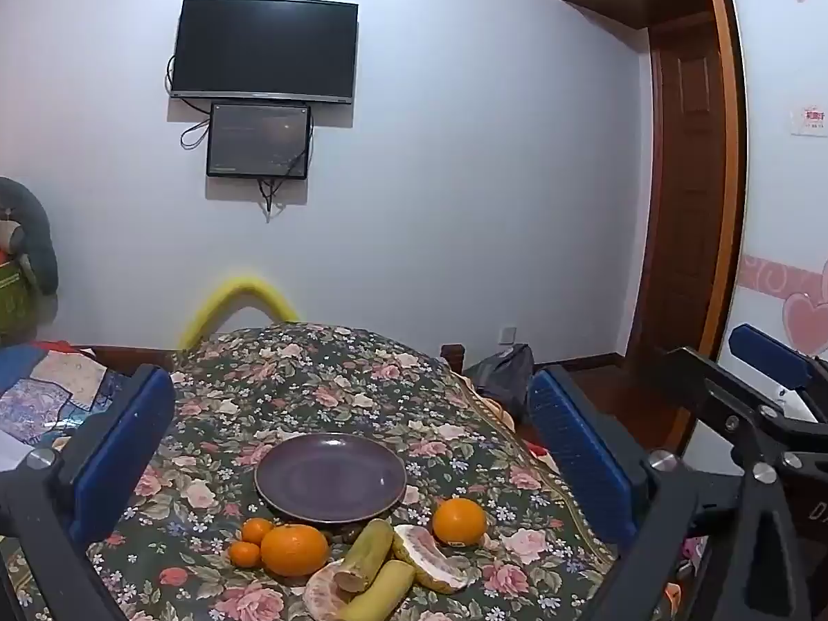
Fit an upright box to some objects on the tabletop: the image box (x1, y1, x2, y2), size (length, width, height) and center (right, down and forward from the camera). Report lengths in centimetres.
1. orange fruit: [261, 524, 329, 577], [6.3, 4.0, 4.7], [-10.8, 25.2, 36.5] cm
2. orange fruit: [432, 498, 486, 546], [5.5, 4.3, 4.4], [5.7, 25.4, 44.9] cm

